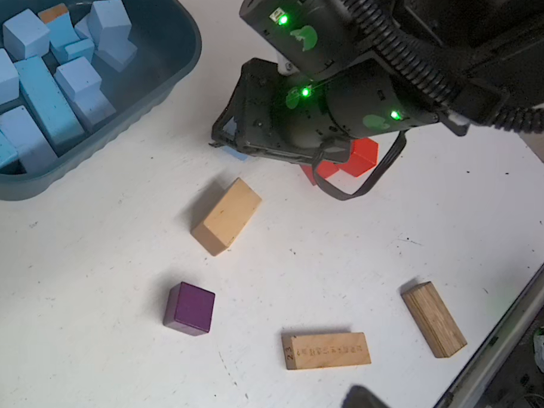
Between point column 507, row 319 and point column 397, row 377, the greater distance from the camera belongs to point column 507, row 319.
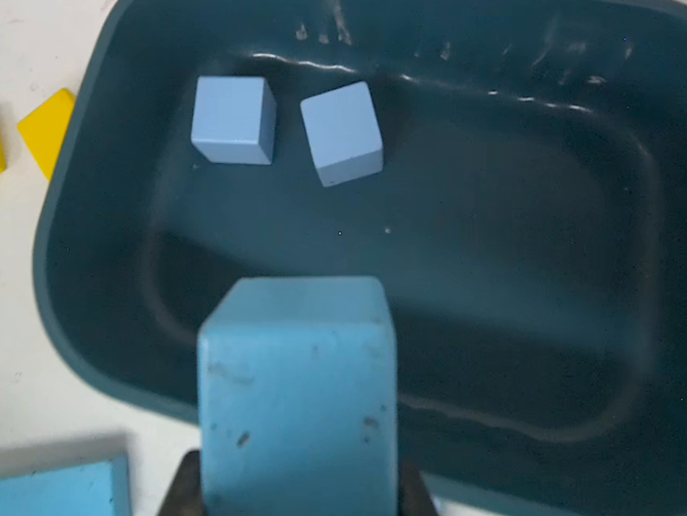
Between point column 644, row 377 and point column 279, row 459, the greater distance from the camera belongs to point column 644, row 377.
